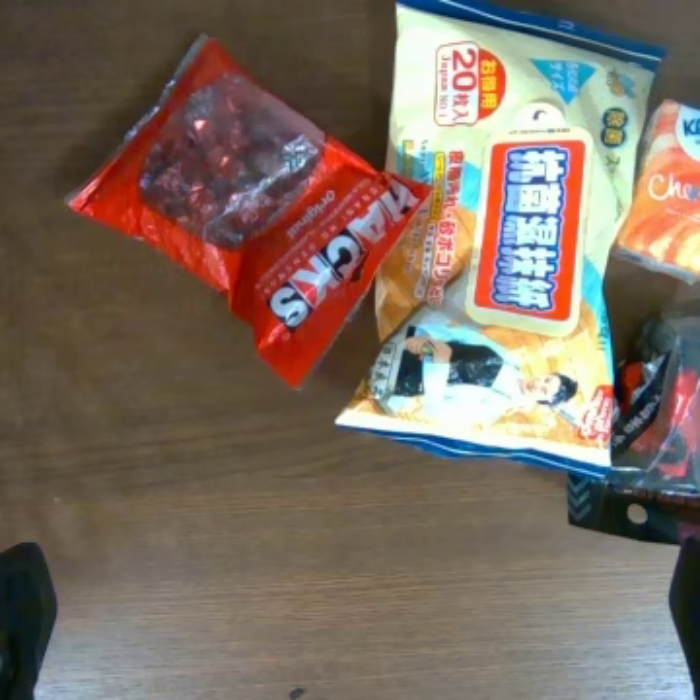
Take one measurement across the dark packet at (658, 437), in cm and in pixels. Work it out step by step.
Physical size: about 12.0 cm
Edges: (632, 536), (695, 301)
Apparent size = sqrt((695 - 632)^2 + (536 - 301)^2) = 243 px
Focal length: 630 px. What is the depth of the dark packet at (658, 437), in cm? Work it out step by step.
Depth = focal length * physical size / apparent size = 630 * 12.0 / 243 = 31.1 cm
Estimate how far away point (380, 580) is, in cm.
33.5
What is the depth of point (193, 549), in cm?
33.8
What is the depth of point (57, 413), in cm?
33.9
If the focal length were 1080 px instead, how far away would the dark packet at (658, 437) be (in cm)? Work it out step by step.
Depth = focal length * physical size / apparent size = 1080 * 12.0 / 243 = 53.3 cm
